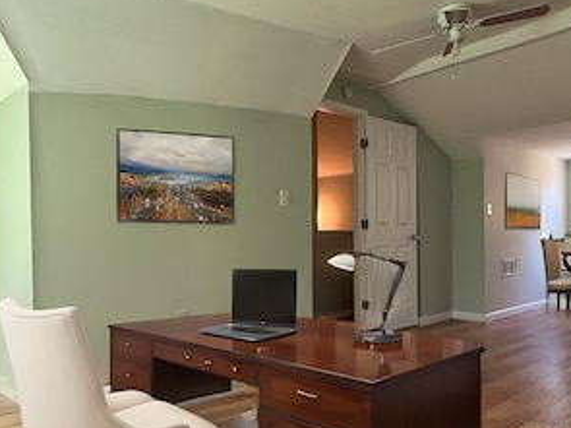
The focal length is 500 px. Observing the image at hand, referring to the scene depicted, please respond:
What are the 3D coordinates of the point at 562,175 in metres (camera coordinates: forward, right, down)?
(9.09, 4.98, -0.66)

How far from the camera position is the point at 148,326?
239cm

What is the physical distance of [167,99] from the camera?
13.5 ft

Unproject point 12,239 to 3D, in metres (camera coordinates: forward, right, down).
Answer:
(3.67, -1.98, 0.20)

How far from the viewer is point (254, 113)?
456 cm

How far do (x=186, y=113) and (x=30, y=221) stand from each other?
147cm

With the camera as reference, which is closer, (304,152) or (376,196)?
(304,152)

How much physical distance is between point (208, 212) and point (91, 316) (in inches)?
48.1

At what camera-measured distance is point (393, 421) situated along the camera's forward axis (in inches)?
56.7

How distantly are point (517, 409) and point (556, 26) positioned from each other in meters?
3.22

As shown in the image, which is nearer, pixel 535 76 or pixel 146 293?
pixel 146 293

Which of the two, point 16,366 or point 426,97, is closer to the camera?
point 16,366

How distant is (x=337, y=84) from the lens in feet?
18.4

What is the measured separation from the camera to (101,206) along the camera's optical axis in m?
3.78

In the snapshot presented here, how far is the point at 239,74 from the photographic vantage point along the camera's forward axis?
4.25 m

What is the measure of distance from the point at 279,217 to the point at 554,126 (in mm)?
4020

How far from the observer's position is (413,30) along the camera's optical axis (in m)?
4.42

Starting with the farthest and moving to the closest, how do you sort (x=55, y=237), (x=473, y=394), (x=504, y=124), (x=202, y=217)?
(x=504, y=124) → (x=202, y=217) → (x=55, y=237) → (x=473, y=394)

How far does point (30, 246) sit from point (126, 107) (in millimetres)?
1255

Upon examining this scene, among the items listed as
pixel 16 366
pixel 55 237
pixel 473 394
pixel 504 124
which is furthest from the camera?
pixel 504 124

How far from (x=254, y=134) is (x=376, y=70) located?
5.89ft

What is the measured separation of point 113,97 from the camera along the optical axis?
387cm

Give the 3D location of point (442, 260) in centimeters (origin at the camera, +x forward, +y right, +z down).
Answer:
(684, 215, 66)
